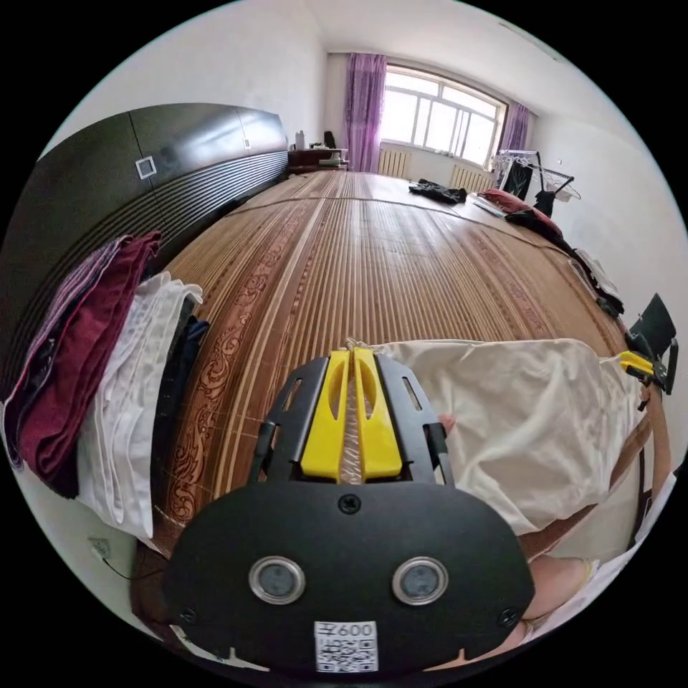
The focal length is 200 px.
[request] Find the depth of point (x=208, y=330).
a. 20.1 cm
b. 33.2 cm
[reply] b
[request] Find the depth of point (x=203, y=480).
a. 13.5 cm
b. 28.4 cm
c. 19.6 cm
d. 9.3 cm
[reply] c
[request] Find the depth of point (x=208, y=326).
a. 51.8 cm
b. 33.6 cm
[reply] b
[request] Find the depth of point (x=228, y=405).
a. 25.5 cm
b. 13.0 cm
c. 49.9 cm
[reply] a
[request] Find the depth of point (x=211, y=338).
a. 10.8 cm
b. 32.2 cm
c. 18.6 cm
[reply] b
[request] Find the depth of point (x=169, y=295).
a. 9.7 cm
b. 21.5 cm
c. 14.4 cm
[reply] b
